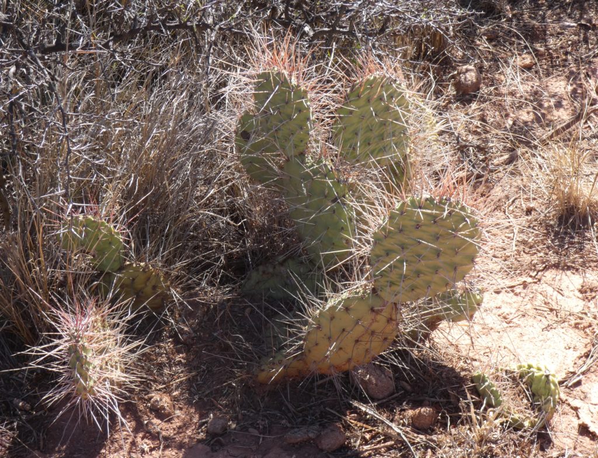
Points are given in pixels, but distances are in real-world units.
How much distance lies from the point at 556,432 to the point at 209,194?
176 centimetres

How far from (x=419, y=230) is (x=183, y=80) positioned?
1.66 meters

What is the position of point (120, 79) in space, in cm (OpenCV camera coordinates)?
(-99, -83, 330)

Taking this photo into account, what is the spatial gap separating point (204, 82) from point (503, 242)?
168 centimetres

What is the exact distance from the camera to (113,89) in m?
3.12

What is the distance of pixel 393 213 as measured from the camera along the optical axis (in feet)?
6.26

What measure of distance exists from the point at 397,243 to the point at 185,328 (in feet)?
3.54

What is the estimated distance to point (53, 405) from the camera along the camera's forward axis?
7.39 feet

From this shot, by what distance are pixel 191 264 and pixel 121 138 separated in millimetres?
674

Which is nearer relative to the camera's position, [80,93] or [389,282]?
[389,282]

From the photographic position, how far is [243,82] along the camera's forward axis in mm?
2551

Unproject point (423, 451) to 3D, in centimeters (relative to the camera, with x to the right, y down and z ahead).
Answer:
(45, 80, 214)

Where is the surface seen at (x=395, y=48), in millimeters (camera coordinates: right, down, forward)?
(613, -1146, 3770)

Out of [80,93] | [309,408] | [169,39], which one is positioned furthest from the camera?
[169,39]

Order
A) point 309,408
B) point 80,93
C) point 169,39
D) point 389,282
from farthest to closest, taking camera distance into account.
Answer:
point 169,39, point 80,93, point 309,408, point 389,282

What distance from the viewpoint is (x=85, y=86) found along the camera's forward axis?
9.32ft

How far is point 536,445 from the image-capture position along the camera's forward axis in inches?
85.7

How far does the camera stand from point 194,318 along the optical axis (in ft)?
8.48

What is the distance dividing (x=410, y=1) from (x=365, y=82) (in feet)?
4.16

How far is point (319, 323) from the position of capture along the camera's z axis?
2117 millimetres

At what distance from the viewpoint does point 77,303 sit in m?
2.05

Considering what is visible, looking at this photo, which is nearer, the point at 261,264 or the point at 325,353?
the point at 325,353

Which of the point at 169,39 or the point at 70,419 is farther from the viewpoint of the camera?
the point at 169,39
